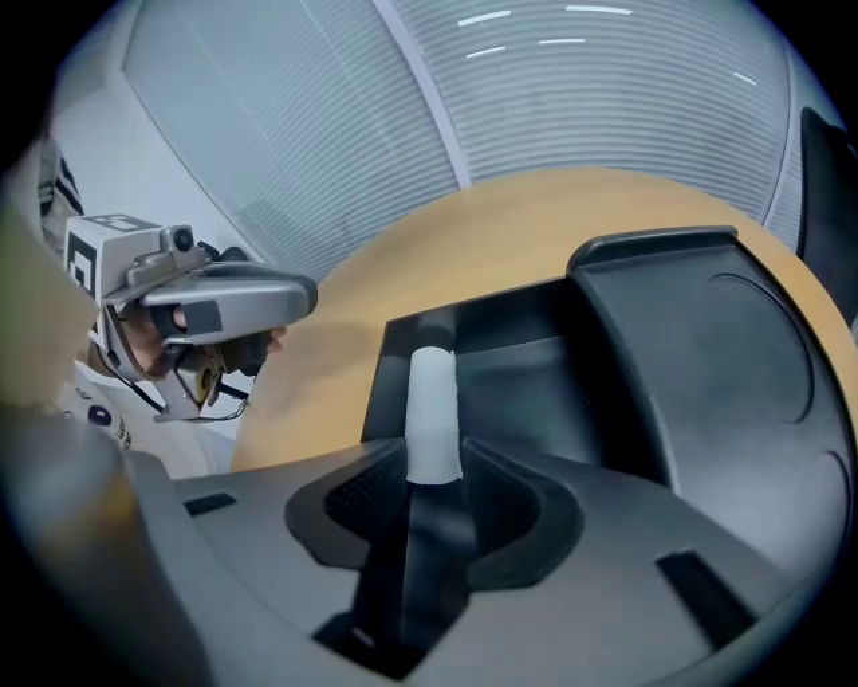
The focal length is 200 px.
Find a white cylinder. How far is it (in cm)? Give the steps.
Position in the image: (433, 401)
Edge pixels: (407, 416), (458, 414)
Span in the image = √((458 − 407)² + (416 − 414)²) = 51 px
Actual span ≈ 2.9 cm
Depth = focal length × actual span / span in the image = 200 × 2.9 / 51 = 11.4 cm
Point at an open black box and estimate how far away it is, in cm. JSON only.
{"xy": [565, 391], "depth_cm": 11.2}
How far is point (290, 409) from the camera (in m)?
0.212
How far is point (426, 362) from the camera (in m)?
0.125
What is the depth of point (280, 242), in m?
0.761
